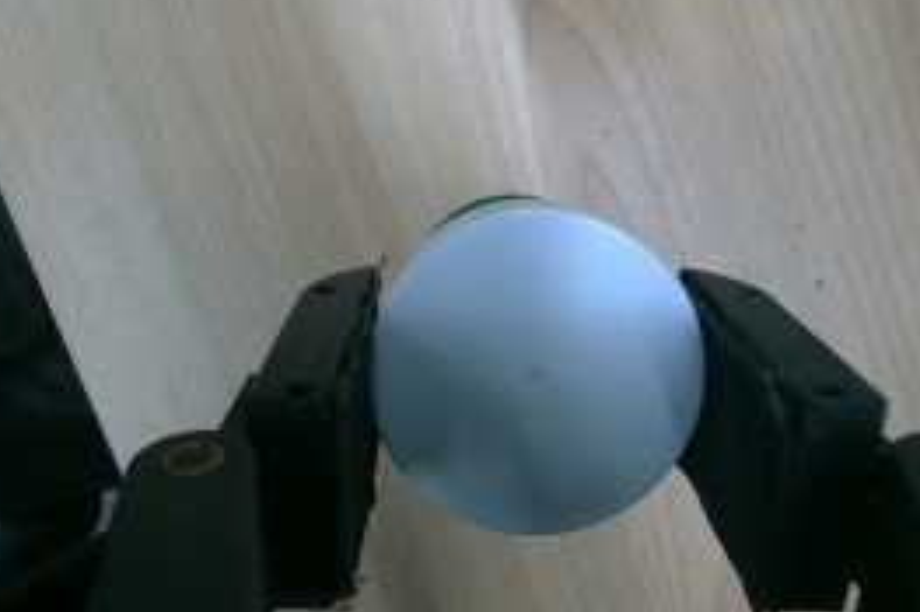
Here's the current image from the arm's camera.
How wide should I open the fingers to get around the smooth pale-blue cap at [536, 389] in centimeters? A rough figure will do. 4
